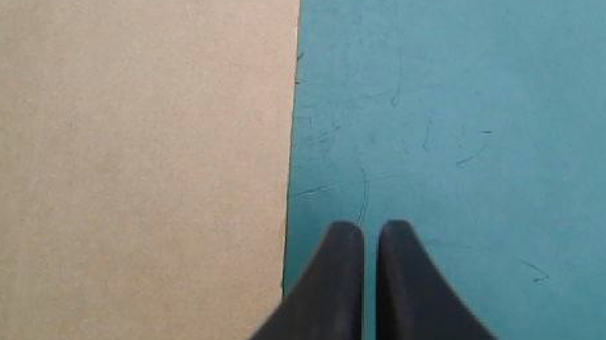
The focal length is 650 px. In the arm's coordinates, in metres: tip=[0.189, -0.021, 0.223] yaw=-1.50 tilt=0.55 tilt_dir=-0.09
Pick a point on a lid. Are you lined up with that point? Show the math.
Lid: at (113, 76)
Spot straight below the gripper: (325, 238)
Gap right in the image ≈ -0.090 m
Gap up in the image ≈ 0.065 m
Image right, in the arm's axes = (cos(yaw), sin(yaw)) = (cos(-1.50), sin(-1.50)) = (0.071, -0.997)
Image up, in the arm's axes = (-sin(yaw), cos(yaw)) = (0.997, 0.071)
Move = gap right * image right + gap up * image up = -0.090 * (0.071, -0.997) + 0.065 * (0.997, 0.071) = (0.058, 0.094) m
New position = tip + move = (0.189, -0.021) + (0.058, 0.094) = (0.247, 0.073) m
Distance to move = sqrt(0.058^2 + 0.094^2) = 0.110 m
Lined up (within 0.02 m)? 0.110 >= 0.02, so no
